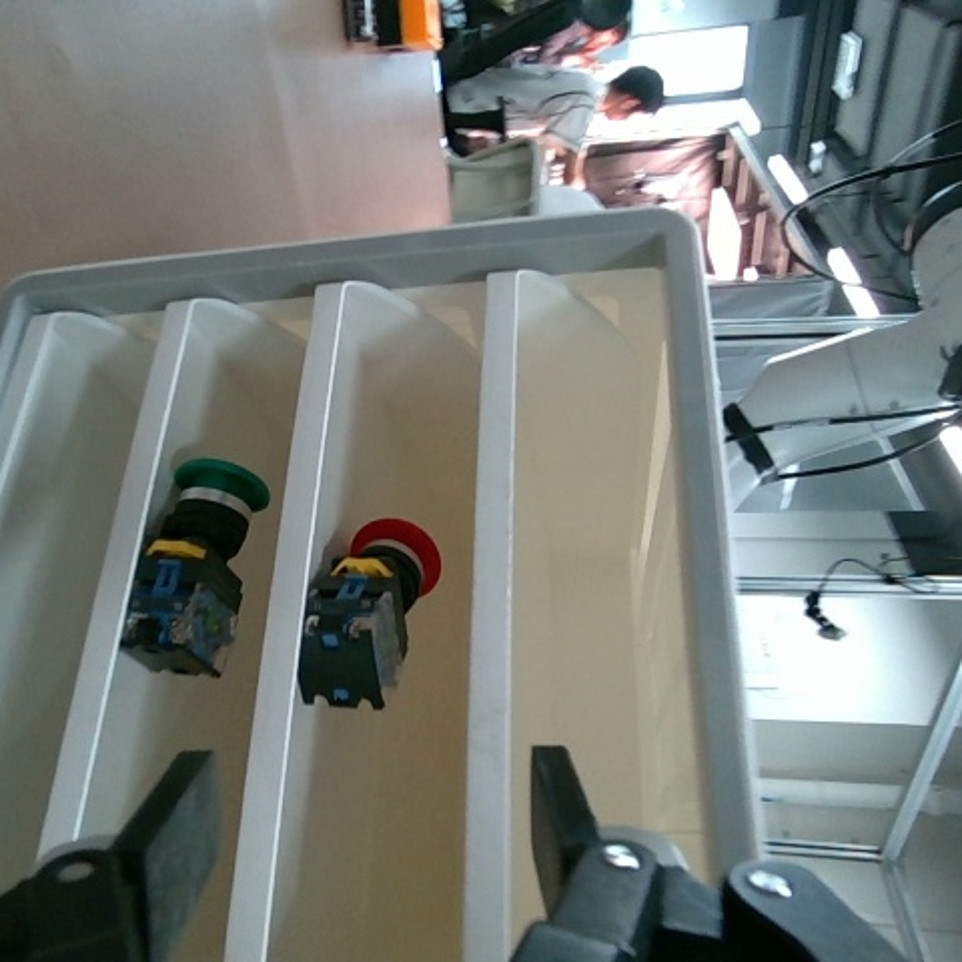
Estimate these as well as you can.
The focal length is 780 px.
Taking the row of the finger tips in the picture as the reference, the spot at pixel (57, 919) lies below it.
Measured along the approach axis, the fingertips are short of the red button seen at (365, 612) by 9.3 cm.
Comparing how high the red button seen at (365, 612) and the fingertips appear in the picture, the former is higher.
